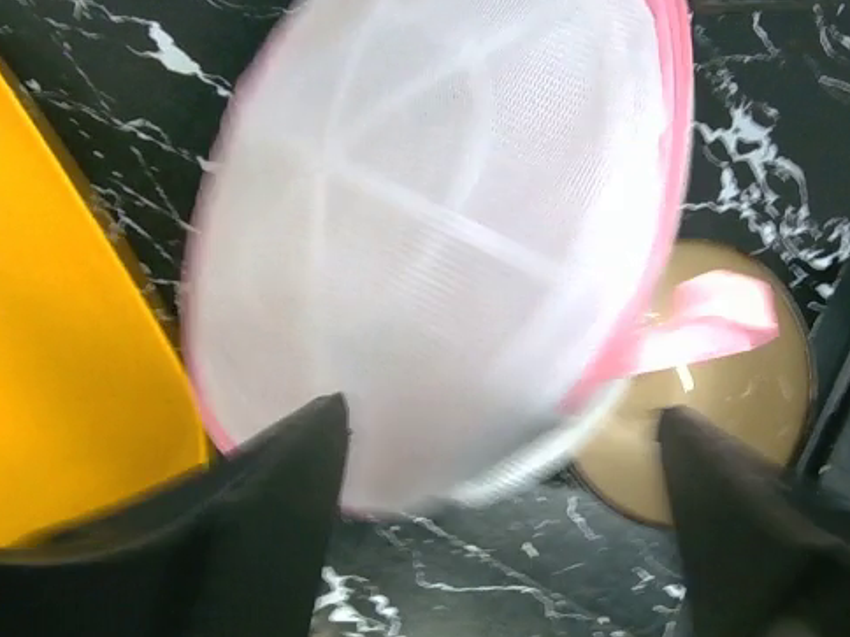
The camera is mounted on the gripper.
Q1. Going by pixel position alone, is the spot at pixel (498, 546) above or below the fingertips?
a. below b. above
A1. a

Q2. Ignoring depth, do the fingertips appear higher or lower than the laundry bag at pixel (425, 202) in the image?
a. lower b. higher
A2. a

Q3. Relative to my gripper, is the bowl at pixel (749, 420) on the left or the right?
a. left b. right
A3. b

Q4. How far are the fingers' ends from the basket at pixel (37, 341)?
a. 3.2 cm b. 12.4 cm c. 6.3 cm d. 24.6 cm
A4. d

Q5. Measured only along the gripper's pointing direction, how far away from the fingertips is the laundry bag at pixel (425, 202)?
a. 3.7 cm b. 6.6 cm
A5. a

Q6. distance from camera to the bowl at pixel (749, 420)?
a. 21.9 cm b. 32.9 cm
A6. b

